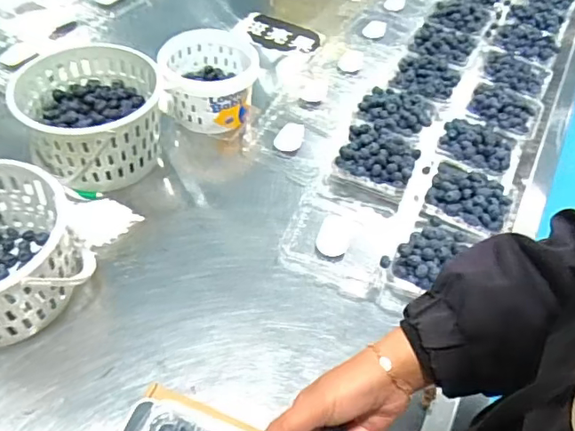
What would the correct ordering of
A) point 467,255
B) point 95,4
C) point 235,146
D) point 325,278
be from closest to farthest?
point 467,255 < point 325,278 < point 235,146 < point 95,4

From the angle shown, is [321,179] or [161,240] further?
[321,179]

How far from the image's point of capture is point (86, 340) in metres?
0.588

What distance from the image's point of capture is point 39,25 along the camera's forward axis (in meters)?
1.034

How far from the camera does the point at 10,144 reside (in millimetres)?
804

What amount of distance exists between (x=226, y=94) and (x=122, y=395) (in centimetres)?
41.1

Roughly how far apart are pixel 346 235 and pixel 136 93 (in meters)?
0.368

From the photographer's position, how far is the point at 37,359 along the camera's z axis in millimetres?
577

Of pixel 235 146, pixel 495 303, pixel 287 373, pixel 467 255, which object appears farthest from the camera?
pixel 235 146

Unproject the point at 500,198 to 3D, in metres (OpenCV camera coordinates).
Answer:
(0.291, -0.023, 0.698)

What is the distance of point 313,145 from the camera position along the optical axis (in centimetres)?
77.7

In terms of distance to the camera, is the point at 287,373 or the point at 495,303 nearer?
the point at 495,303

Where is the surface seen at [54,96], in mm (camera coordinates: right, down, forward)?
(-316, -163, 722)

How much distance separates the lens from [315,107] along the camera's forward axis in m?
0.831

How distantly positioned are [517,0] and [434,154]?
61.1 centimetres

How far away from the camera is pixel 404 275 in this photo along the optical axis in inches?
24.17

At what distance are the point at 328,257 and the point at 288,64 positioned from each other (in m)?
0.405

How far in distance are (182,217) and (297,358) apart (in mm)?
240

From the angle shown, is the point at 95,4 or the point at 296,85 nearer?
the point at 296,85

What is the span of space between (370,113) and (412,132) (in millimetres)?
75

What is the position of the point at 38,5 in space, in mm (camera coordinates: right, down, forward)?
(-499, -422, 1058)

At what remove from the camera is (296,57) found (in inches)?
36.55

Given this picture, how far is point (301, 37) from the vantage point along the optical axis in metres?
0.983
